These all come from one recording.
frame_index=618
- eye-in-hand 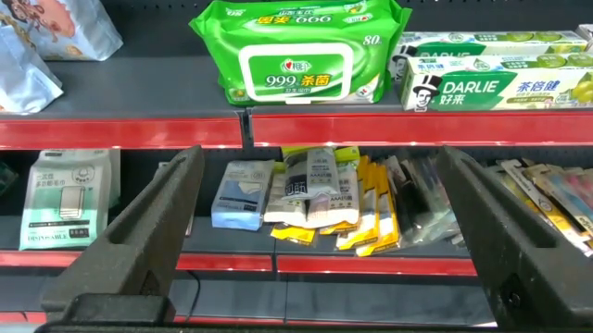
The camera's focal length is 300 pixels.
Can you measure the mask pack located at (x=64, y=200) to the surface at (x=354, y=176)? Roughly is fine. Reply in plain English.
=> Roughly 70cm in a straight line.
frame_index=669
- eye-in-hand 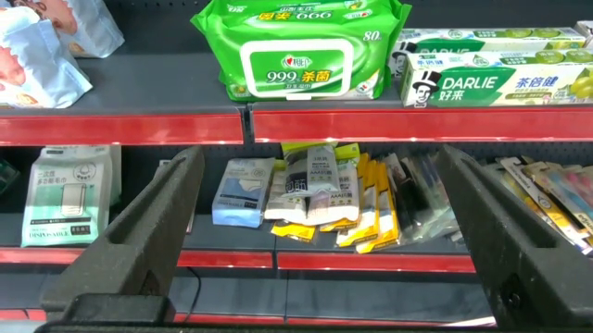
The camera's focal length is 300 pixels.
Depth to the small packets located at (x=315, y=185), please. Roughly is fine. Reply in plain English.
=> About 70cm.
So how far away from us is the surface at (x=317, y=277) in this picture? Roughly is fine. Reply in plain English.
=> It's roughly 100cm from the lens.
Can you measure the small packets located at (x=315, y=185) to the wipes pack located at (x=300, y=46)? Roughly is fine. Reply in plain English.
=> Around 42cm, point to point.
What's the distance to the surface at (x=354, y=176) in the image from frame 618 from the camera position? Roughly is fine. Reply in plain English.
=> About 74cm from the camera.
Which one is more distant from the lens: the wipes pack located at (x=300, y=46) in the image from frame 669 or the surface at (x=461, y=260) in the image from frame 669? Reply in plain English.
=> The surface at (x=461, y=260) in the image from frame 669, it's more distant.
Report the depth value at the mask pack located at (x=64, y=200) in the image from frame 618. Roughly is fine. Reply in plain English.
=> I'd say 76cm.
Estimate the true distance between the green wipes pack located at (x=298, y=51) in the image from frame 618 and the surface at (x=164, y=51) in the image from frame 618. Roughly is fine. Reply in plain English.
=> That's roughly 29cm.
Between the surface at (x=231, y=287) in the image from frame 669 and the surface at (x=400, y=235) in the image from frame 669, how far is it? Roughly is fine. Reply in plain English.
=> Looks like 62cm.
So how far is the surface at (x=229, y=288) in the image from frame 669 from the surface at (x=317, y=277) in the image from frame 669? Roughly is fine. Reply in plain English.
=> Somewhere around 29cm.
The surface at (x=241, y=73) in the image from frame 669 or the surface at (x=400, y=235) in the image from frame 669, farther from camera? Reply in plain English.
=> Farther: the surface at (x=400, y=235) in the image from frame 669
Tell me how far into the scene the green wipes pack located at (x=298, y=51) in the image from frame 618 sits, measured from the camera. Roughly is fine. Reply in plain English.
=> Its depth is about 31cm.
